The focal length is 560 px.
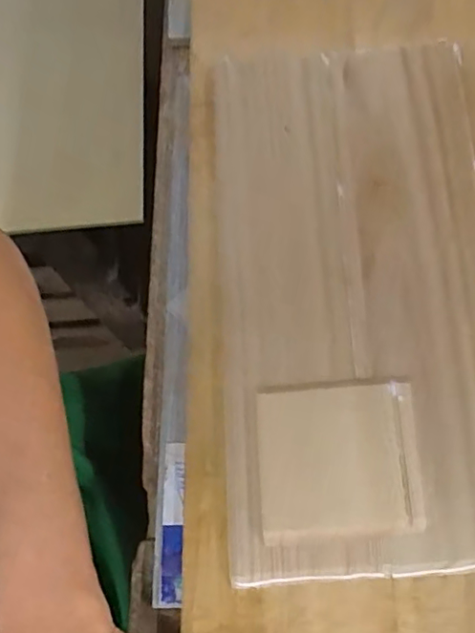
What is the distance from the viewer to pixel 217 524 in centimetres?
32.9

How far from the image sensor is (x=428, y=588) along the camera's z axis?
0.965ft

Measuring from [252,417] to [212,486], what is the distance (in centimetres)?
5.0

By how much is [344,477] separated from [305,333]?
10.3 centimetres

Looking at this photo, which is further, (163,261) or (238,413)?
(163,261)

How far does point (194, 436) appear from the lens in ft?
1.196

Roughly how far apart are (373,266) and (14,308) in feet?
0.725

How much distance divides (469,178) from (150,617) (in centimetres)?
36.4

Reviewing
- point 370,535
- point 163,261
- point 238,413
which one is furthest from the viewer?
point 163,261

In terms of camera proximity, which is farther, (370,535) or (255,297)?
(255,297)

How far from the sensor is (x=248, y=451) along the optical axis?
0.341 metres

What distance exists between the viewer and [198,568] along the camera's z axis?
0.321 meters

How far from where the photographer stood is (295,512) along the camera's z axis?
1.028 feet

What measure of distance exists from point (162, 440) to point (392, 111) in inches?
11.18

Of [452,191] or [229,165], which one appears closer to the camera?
[452,191]

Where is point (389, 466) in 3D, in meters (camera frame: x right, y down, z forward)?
(0.090, 0.089, 0.315)

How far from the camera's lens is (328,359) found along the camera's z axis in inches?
14.34

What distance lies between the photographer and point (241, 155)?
0.443m

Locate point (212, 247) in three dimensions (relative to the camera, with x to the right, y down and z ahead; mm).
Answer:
(-15, -44, 420)

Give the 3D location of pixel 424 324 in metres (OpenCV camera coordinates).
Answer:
(0.122, 0.006, 0.362)

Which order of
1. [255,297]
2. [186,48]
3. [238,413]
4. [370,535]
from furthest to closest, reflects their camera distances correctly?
[186,48] > [255,297] > [238,413] > [370,535]

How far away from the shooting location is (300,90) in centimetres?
45.4

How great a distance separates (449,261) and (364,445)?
141 mm
